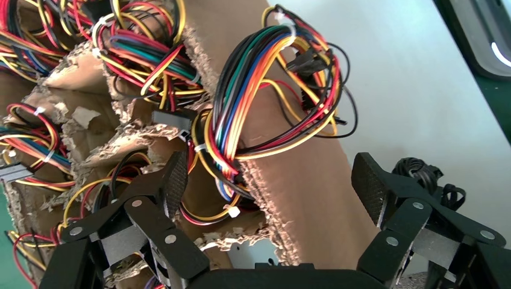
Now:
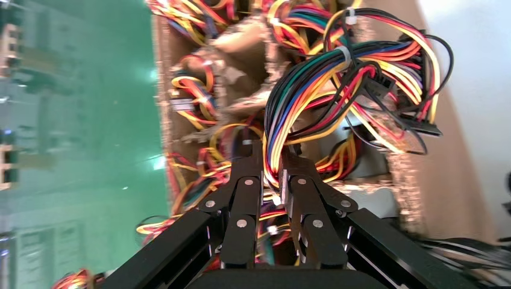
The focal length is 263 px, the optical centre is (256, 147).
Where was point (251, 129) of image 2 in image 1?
[119, 181]
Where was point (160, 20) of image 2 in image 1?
out of view
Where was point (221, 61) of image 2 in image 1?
[61, 104]
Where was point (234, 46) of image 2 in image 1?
[74, 82]
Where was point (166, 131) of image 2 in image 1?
[13, 204]
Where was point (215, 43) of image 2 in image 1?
[48, 82]
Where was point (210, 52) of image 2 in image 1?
[43, 94]
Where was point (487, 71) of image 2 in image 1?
[365, 60]
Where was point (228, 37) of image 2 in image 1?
[63, 72]
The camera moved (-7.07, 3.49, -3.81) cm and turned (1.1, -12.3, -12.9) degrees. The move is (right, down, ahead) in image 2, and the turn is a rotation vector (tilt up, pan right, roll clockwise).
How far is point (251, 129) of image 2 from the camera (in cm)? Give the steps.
Match in image 1: (119, 181)
Lens distortion: small
Corrected for the turn = (119, 181) rotated by (-1.1, 12.3, 12.9) degrees = (180, 160)
Disparity in x = 180 - 251 = -71 px
Pixels from centre = 180 - 256 = -76 px
Depth = (focal length * move right - pixels from centre * move ahead) / disparity = (263 * (-7.07) - (-76) * (-3.81)) / (-71) = (-1859.41 - 289.56) / (-71) = -2148.97 / (-71) = 30.3 cm
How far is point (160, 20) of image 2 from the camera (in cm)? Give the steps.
Match in image 1: out of view, so can't triangulate
Depth ≈ 37.0 cm
